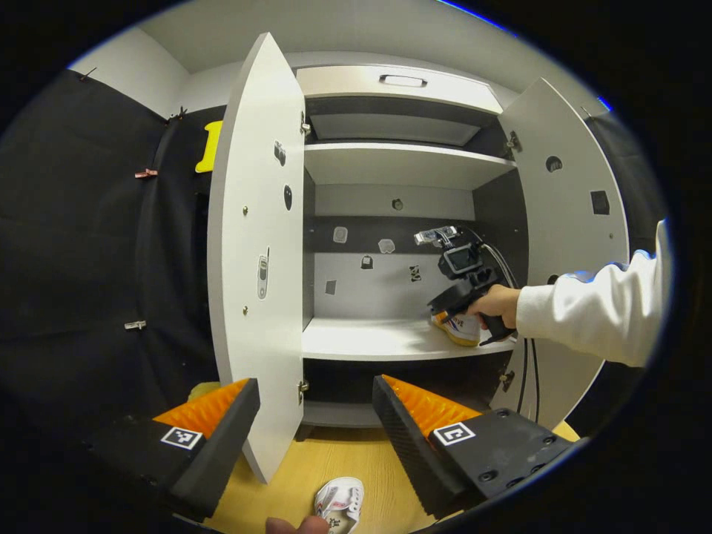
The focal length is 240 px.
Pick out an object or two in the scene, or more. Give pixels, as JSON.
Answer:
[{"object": "wooden floor", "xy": [298, 482]}]

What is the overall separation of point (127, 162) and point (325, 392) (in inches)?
47.84

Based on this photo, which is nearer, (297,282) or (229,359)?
(229,359)

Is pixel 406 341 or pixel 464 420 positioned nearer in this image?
pixel 464 420

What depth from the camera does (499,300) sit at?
1.013ft

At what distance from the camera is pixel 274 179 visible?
25.1 centimetres

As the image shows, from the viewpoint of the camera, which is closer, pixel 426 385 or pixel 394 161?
pixel 394 161

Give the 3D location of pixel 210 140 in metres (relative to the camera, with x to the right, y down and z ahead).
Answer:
(-0.610, -0.652, 0.761)

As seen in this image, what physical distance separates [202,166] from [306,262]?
735mm

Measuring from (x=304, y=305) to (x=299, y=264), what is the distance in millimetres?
187

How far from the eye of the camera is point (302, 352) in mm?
416

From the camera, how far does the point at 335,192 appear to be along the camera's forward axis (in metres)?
0.675

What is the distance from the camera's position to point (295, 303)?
36.7 cm

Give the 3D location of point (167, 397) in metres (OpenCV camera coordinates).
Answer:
(-0.866, 0.739, 0.702)

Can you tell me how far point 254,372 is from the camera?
20.2 cm

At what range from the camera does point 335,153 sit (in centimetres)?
44.7

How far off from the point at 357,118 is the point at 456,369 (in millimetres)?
868

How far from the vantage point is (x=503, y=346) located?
0.411 meters
